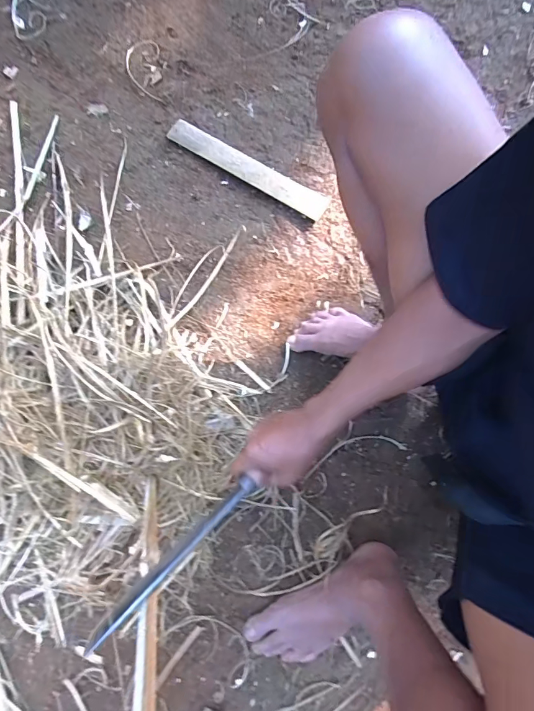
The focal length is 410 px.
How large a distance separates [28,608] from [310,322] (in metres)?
0.614

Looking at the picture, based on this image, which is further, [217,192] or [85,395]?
[217,192]

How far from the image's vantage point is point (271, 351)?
0.695 metres

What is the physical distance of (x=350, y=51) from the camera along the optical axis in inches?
13.21

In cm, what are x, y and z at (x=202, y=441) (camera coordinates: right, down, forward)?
(-10.1, 13.4, 64.3)

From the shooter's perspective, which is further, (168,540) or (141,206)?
(141,206)

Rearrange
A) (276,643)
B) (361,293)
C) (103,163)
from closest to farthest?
(276,643) → (361,293) → (103,163)

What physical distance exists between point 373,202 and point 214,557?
533 millimetres

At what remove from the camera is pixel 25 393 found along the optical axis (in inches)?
25.15

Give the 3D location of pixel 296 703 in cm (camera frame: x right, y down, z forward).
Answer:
(4.2, 49.3, 58.5)

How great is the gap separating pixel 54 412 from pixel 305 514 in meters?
0.415

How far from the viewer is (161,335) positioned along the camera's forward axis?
2.211 ft

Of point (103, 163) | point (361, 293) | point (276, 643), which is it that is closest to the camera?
point (276, 643)

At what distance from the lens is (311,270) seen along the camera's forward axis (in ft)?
2.386

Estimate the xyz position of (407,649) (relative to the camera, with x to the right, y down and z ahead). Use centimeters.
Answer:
(14.0, 29.3, 41.1)

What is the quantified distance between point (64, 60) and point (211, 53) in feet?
0.972

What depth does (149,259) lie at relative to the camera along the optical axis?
747 mm

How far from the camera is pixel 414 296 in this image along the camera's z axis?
15.90 inches

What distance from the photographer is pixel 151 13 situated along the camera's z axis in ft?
2.797

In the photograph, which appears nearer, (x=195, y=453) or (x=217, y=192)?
(x=195, y=453)

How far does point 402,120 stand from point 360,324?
346 millimetres

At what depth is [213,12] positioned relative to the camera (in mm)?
852

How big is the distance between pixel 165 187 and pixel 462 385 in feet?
2.059
